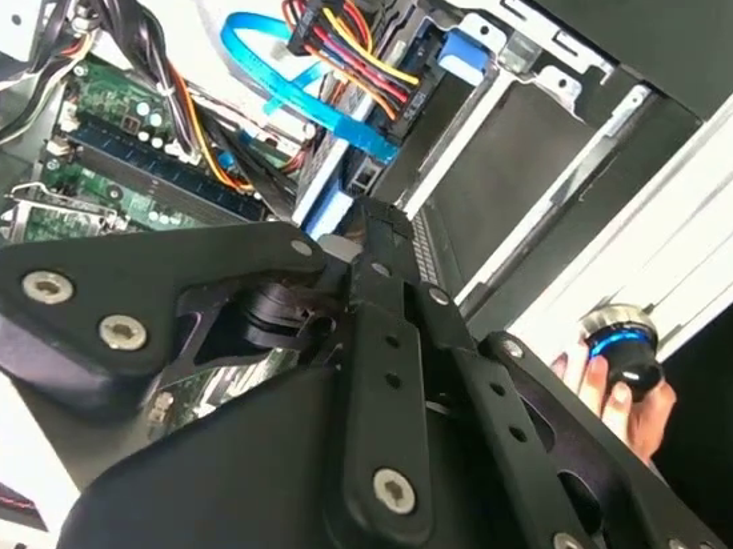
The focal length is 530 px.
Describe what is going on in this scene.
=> A black robotic gripper reaches over the inside of an open computer case, where a green circuit board, bundles of wires and metal framing can be seen. On the right, someone's fingers are around a round black and silver device with a glowing blue ring.
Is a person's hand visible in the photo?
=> Yes, a hand can be seen at the right side of the photo.
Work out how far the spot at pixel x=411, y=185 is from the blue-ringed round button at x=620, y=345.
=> 305 mm
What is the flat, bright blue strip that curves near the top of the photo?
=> A flat blue cable
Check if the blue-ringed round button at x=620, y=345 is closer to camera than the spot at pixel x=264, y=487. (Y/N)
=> N
